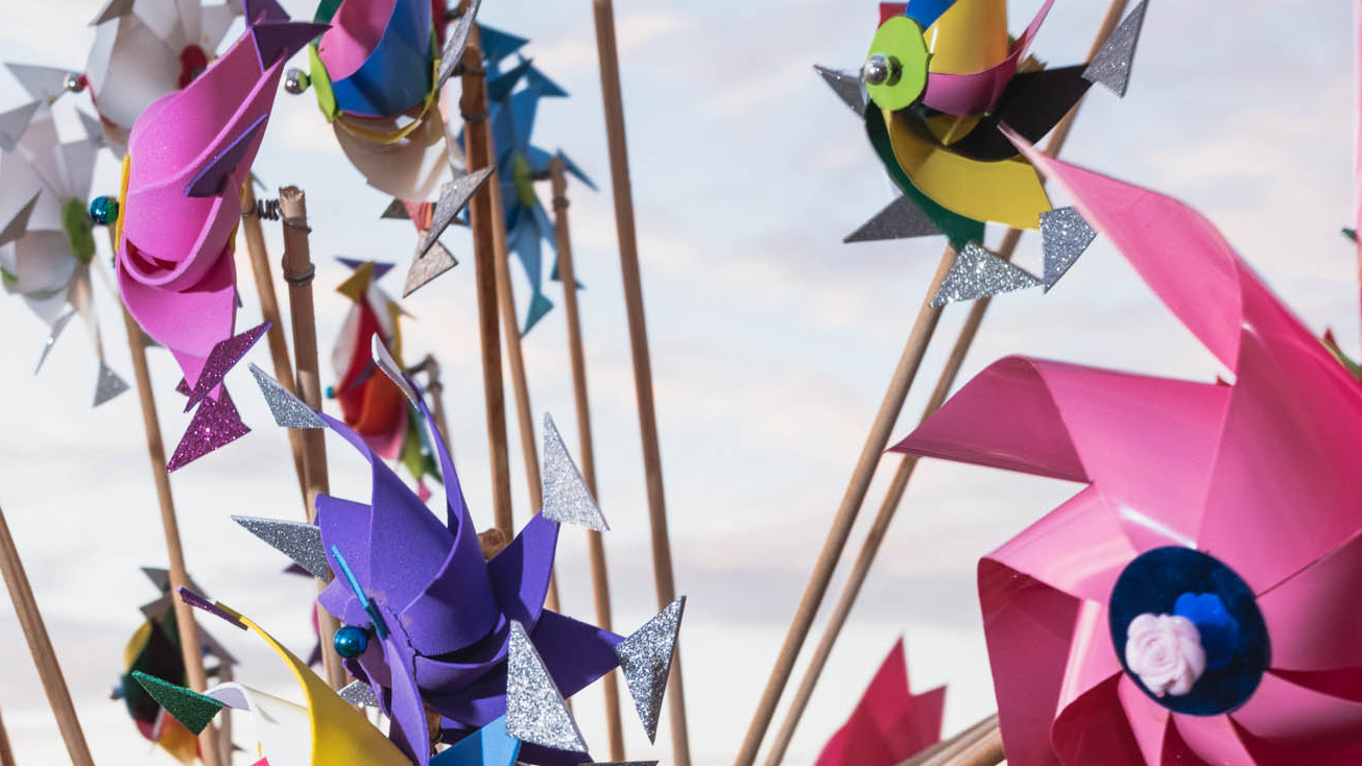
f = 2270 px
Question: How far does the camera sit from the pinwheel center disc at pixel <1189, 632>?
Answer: Maybe 56.7 centimeters.

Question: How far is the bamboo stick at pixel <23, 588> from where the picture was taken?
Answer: Approximately 85.3 centimeters.

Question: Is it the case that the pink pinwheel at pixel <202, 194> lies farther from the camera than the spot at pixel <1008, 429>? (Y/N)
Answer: Y

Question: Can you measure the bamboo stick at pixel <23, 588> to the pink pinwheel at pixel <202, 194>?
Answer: roughly 16.8 centimeters

